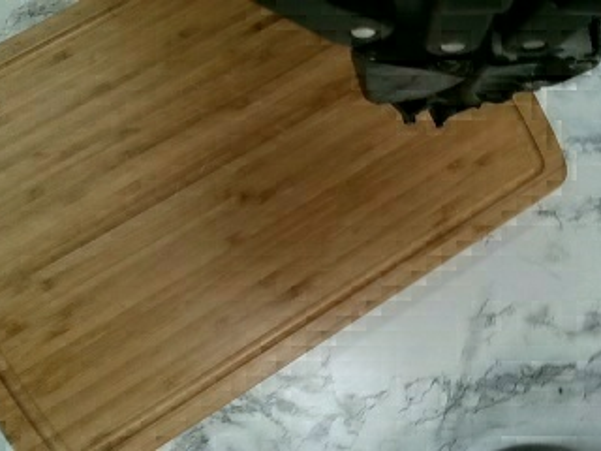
### depth of the spot at (8, 254)
(Unit: cm)
39.1

### How far is the spot at (32, 31) from where the picture was taken (cm)?
42.6

### What is the depth value of the spot at (414, 230) (cm)?
39.1

